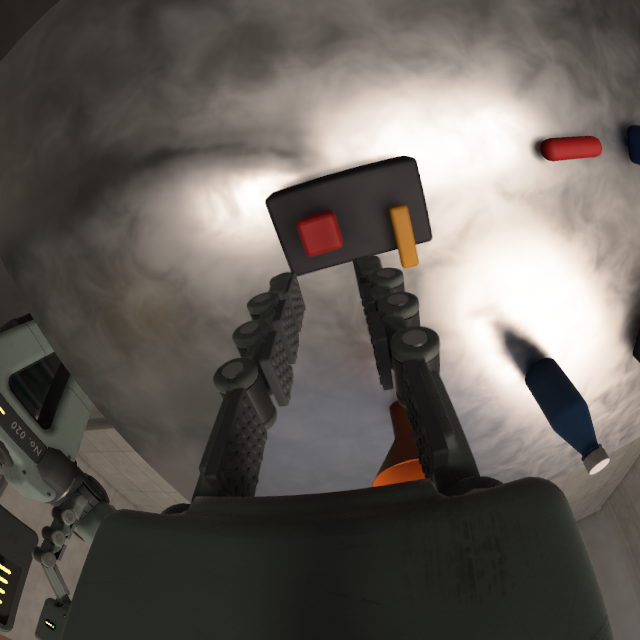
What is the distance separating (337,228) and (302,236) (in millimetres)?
25

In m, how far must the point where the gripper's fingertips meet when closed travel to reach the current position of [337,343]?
0.194

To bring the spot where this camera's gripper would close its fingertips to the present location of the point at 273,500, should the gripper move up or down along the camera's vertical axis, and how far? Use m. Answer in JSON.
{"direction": "down", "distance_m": 0.039}

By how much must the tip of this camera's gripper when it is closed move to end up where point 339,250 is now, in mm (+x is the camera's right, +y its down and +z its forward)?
(11, -46, 101)

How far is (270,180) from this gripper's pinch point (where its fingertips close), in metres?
0.159

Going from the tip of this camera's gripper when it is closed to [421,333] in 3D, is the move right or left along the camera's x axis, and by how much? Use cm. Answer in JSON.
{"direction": "right", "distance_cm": 2.6}

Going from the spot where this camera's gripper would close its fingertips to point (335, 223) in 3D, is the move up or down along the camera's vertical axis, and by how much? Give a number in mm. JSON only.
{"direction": "up", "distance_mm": 59}

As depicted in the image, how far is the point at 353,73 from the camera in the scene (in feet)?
0.674

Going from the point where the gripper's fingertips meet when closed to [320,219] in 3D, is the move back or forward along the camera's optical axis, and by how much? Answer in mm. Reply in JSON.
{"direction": "forward", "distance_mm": 67}

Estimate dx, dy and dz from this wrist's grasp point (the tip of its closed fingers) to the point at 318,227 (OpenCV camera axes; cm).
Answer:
(-0.5, -5.6, 6.9)

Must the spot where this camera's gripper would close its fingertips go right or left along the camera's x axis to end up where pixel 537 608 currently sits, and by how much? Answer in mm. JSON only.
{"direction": "right", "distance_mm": 21}

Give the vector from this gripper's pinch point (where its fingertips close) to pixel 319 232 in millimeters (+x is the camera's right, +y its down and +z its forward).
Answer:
(-4, -53, 71)

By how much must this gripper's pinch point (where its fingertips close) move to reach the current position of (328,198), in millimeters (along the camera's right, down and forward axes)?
(2, -82, 80)

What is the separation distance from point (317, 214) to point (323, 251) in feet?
0.089

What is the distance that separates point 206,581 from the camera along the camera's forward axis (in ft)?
0.107

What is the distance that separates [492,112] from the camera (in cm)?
21.3

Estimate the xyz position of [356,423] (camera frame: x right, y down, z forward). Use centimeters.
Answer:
(4.8, 13.5, 40.6)

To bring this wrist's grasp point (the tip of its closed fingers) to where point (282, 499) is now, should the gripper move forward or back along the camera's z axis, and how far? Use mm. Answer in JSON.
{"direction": "back", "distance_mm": 101}

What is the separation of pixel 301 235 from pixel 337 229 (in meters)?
0.026

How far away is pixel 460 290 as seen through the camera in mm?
304
